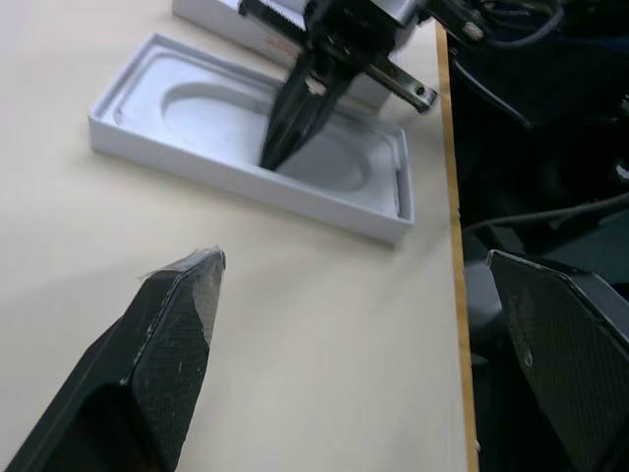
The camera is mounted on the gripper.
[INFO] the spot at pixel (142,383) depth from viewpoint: 0.058 m.
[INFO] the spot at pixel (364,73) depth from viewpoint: 0.216 m.
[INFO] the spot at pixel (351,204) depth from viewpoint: 0.203 m.
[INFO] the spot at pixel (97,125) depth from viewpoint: 0.172 m.
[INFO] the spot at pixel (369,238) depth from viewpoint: 0.216 m.
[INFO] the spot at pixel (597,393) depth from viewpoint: 0.064 m.
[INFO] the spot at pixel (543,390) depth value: 0.077 m.
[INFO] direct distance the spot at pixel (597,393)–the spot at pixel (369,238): 0.155 m.
